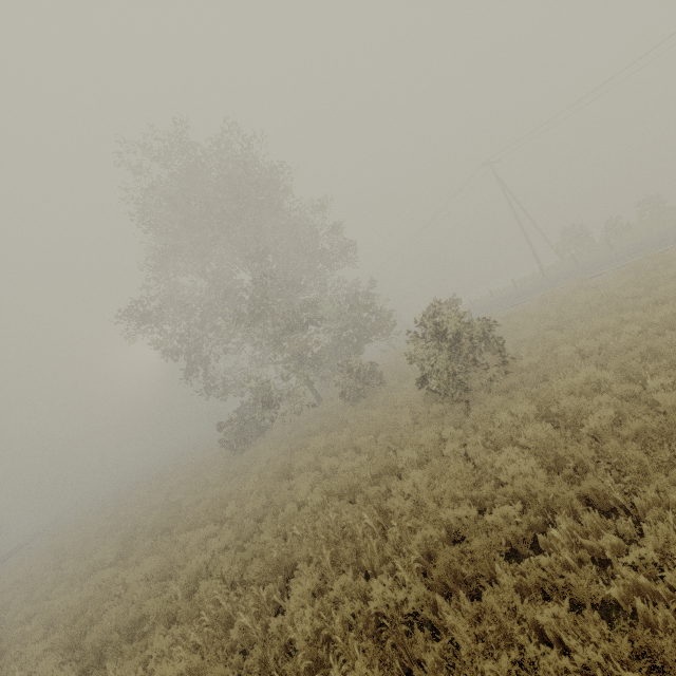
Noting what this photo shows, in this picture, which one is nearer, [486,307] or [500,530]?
[500,530]

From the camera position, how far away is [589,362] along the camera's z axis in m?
8.65

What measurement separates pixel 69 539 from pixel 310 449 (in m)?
23.0

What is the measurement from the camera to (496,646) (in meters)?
3.41

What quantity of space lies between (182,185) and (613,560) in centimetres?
2320

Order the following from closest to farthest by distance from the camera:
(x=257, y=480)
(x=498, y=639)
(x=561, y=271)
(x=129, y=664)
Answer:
(x=498, y=639), (x=129, y=664), (x=257, y=480), (x=561, y=271)

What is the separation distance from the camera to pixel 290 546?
25.1 feet

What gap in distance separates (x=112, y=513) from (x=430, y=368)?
1043 inches

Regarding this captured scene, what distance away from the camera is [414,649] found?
12.8 ft

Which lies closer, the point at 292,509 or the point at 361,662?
the point at 361,662

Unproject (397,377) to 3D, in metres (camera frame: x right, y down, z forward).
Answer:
(3.24, 2.15, 18.34)

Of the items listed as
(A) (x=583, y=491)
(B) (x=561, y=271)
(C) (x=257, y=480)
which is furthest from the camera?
(B) (x=561, y=271)

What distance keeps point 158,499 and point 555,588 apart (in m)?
22.5

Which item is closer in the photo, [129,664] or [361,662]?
[361,662]

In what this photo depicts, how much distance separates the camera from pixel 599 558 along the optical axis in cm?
415

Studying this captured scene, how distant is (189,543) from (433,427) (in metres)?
7.93
